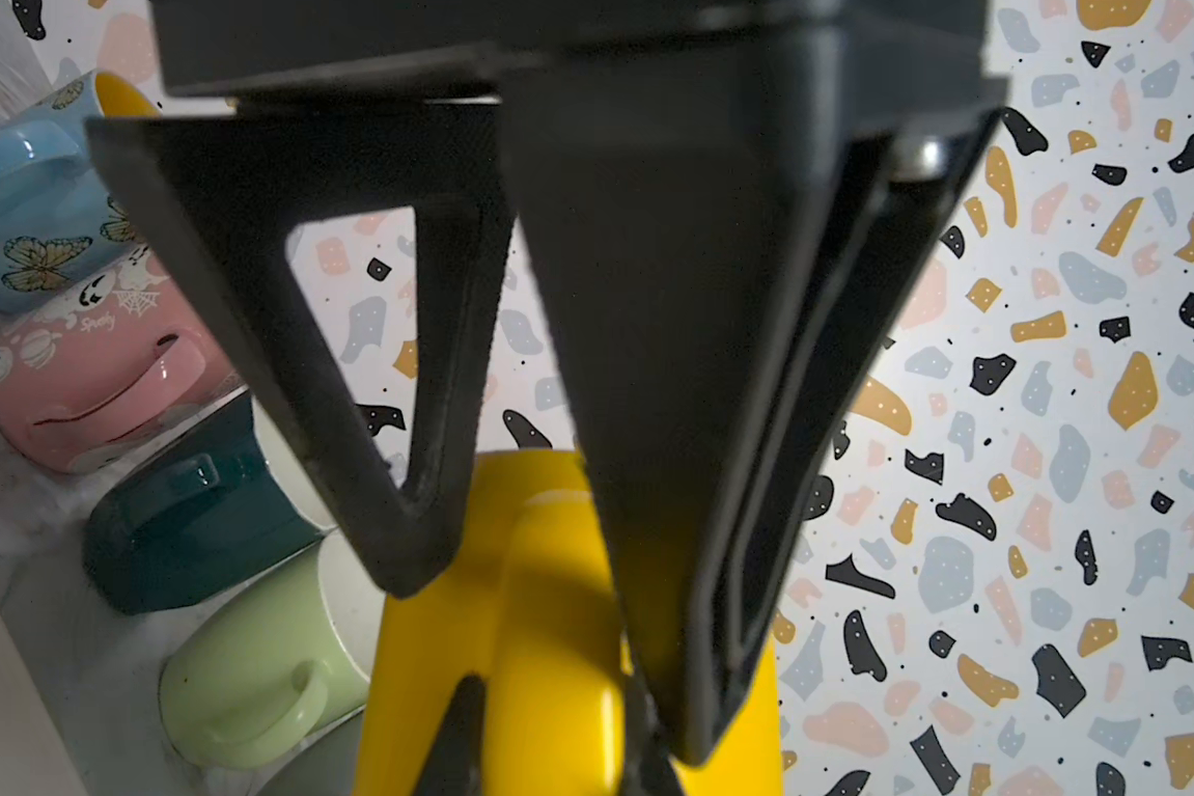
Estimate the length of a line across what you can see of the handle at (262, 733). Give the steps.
Actual span: about 6.3 cm
Edge pixels: (218, 764), (328, 688)
Apparent span = sqrt((328 - 218)^2 + (764 - 688)^2) = 134 px
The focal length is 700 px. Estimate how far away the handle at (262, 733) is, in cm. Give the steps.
Depth = focal length * actual span / apparent span = 700 * 6.3 / 134 = 32.9 cm
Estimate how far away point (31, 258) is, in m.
0.362
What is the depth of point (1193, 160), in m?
0.630
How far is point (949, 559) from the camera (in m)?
0.611
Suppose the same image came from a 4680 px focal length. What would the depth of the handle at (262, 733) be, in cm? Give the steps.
Depth = focal length * actual span / apparent span = 4680 * 6.3 / 134 = 220.0 cm
